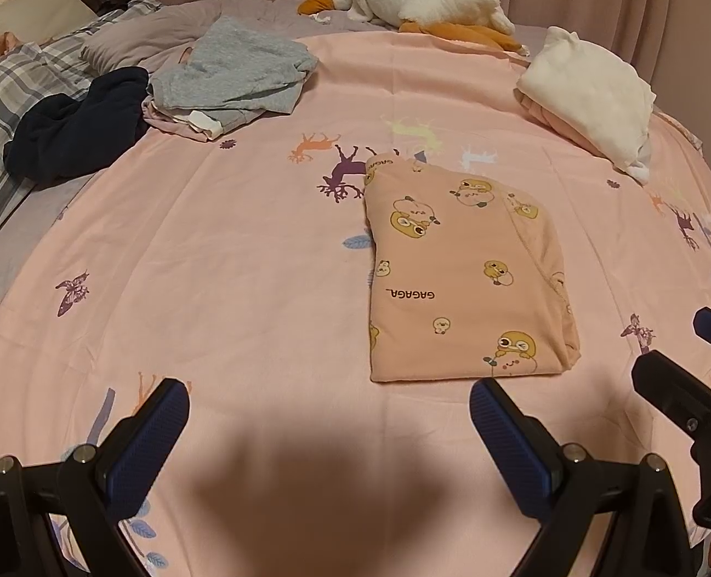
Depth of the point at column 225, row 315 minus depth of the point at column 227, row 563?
11.3 centimeters.

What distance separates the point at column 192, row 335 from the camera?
24.8 centimeters.

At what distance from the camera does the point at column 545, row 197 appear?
37.4 centimeters.

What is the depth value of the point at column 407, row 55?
50.5 centimeters.

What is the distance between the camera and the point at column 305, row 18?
73.9 centimeters.

